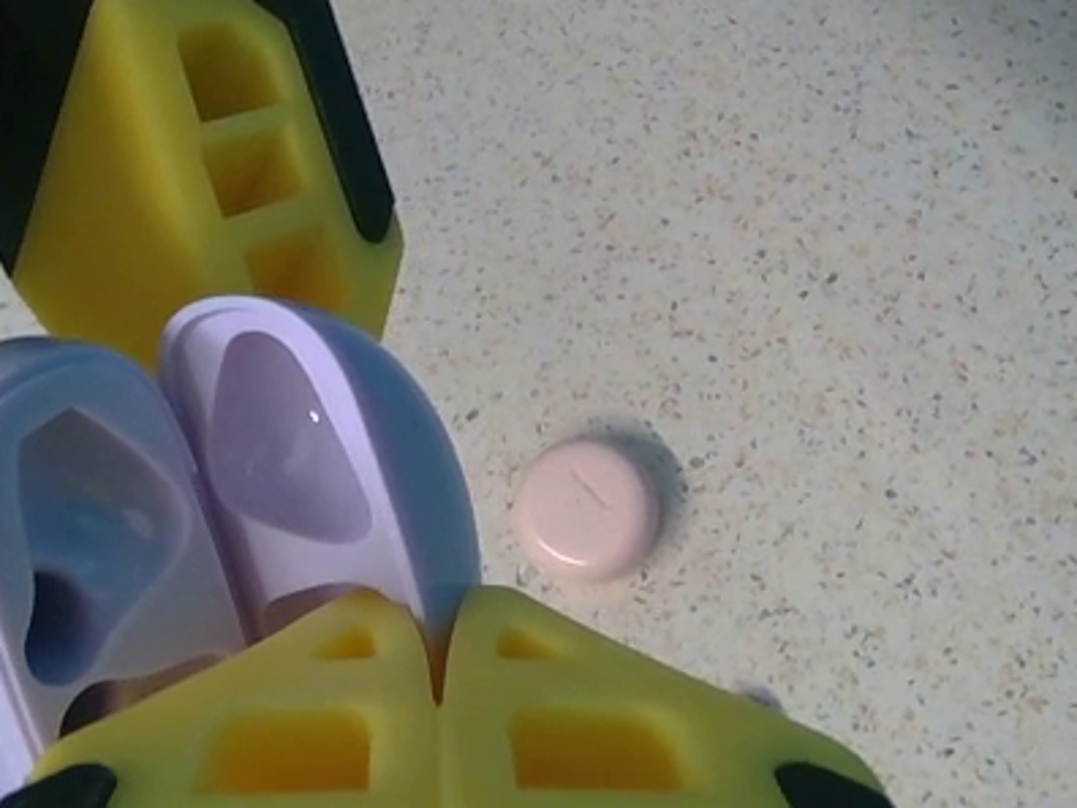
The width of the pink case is 5 cm.
